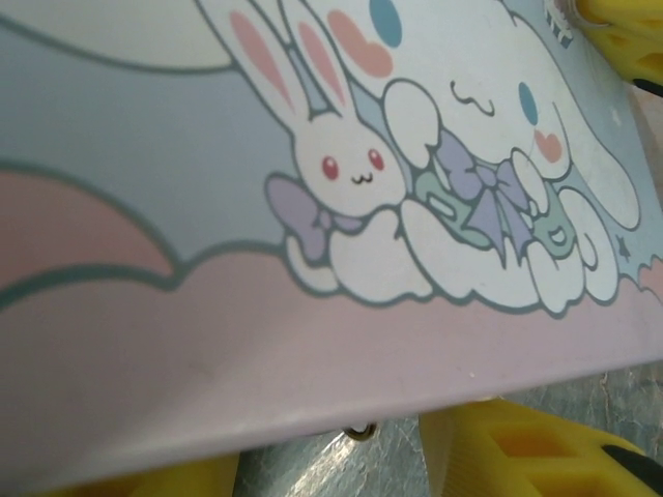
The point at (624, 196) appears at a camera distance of 0.092m.
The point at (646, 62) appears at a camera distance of 0.101m.
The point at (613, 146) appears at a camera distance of 0.096m.
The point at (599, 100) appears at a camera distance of 0.097m.
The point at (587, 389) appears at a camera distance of 0.212m.
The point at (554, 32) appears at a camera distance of 0.090m.
